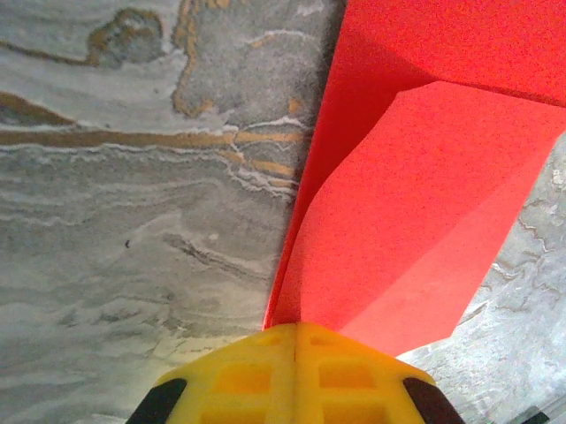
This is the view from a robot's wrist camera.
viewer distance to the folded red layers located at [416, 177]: 0.087 m
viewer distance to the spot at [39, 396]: 0.064 m
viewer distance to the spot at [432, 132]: 0.082 m
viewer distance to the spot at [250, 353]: 0.072 m
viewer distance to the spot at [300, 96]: 0.062 m
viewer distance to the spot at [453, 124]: 0.084 m
